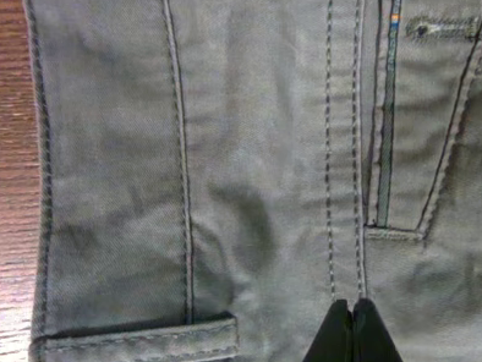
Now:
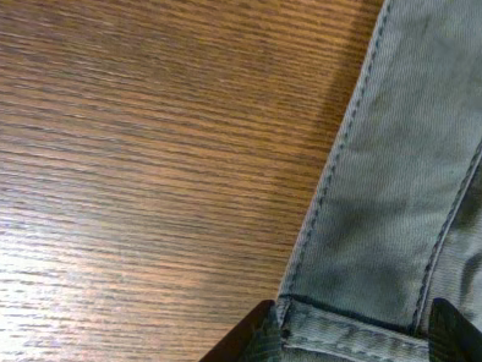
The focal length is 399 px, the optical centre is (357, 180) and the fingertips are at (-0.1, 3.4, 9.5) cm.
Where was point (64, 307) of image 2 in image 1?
out of view
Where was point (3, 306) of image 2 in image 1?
out of view
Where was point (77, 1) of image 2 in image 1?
out of view
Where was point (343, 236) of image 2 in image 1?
[82, 259]
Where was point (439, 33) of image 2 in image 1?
[86, 45]
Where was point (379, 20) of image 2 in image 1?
[31, 54]
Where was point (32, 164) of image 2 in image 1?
out of view
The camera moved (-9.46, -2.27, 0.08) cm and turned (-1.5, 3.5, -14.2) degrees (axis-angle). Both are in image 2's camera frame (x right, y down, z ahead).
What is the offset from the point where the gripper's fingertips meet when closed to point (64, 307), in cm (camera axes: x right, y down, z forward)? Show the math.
Match in image 1: out of view, so can't triangulate
Depth by eye ≈ 11.3 cm
Right of the camera = (x − centre x) × depth / focal length = (64 − 357) × 11.3 / 399 = -8.3 cm
Down from the camera = (y − centre y) × depth / focal length = (307 − 180) × 11.3 / 399 = 3.6 cm
From the fingertips = (right, down, depth) − fingertips = (-8.3, 3.6, 11.3) − (-0.1, 3.4, 9.5) = (-8.2, 0.2, 1.8) cm
Between the fingers? no
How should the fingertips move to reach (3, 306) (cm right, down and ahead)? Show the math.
Match in image 1: out of view, so can't triangulate
Depth by eye ≈ 11.0 cm
Right of the camera = (x − centre x) × depth / focal length = (3 − 357) × 11.0 / 399 = -9.8 cm
Down from the camera = (y − centre y) × depth / focal length = (306 − 180) × 11.0 / 399 = 3.5 cm
From the fingertips = (right, down, depth) − fingertips = (-9.8, 3.5, 11.0) − (-0.1, 3.4, 9.5) = (-9.7, 0.1, 1.5) cm
Between the fingers? no
